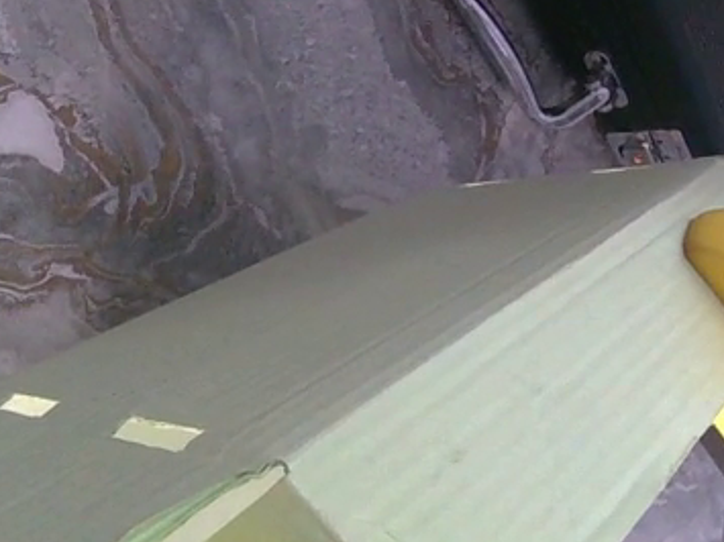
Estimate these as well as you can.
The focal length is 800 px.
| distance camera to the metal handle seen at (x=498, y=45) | 33.7 centimeters |
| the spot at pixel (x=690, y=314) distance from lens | 14.8 centimeters |
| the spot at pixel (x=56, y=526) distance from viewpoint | 10.5 centimeters |
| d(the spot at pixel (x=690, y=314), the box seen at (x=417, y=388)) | 6.7 centimeters |
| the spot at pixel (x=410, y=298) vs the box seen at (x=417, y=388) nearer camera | the box seen at (x=417, y=388) |
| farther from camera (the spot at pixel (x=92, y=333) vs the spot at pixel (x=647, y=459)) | the spot at pixel (x=92, y=333) |
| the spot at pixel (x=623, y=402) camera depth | 12.7 centimeters |
